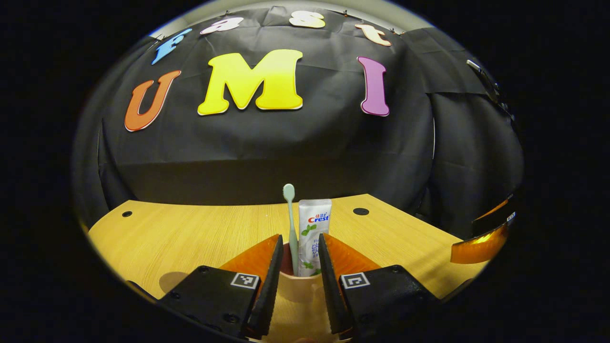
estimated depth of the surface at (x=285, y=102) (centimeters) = 41.4
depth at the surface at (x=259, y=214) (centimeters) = 42.0
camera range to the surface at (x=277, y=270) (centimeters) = 8.6
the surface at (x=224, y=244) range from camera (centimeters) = 26.6
